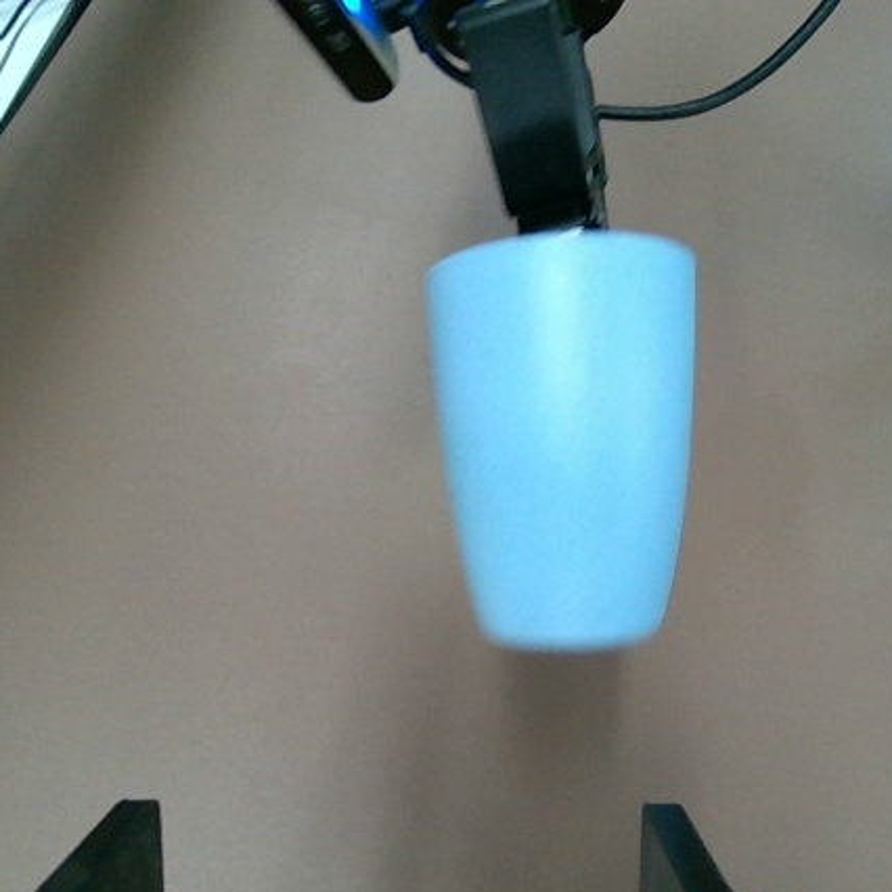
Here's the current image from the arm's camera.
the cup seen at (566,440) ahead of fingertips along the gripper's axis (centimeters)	11
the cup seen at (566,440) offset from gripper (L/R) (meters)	0.05 to the right
